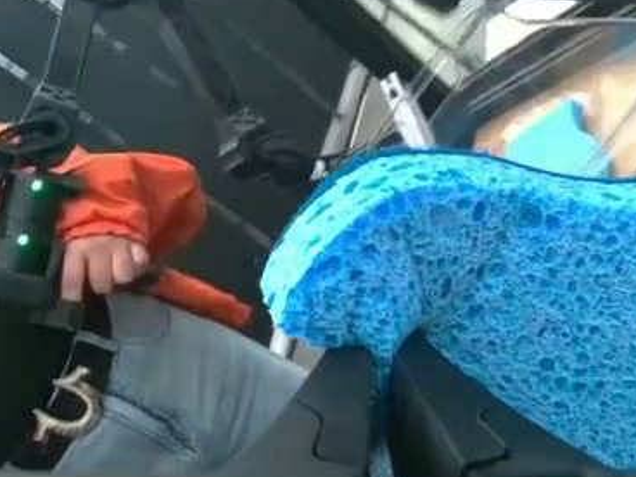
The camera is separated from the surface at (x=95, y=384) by 638 millimetres.
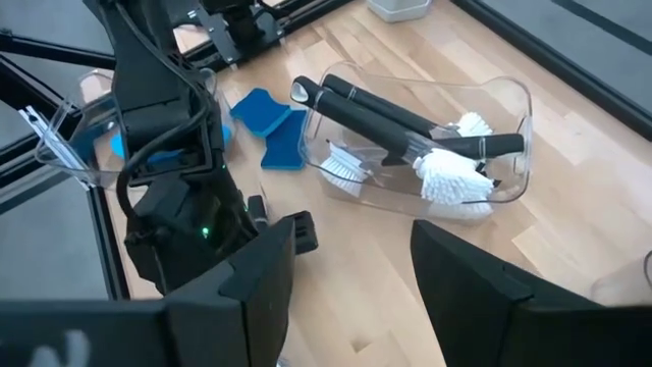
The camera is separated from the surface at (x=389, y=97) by 545 millimetres.
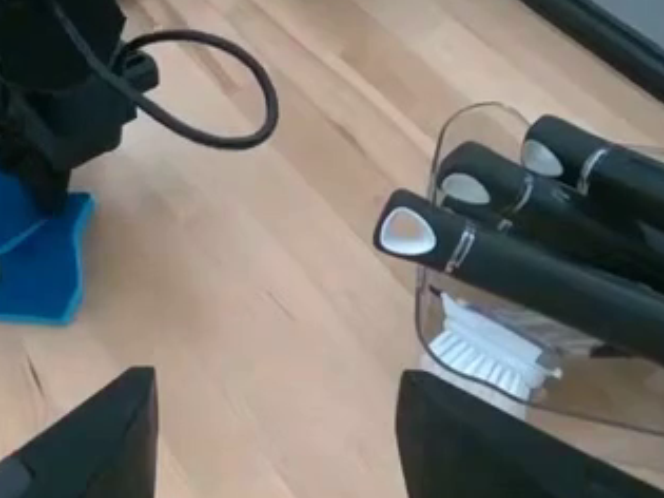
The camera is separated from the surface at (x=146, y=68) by 447 millimetres.
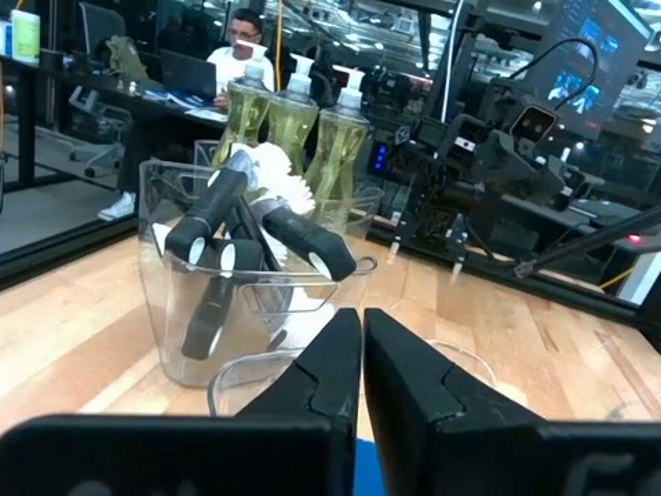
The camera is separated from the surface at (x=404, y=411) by 67 millimetres.
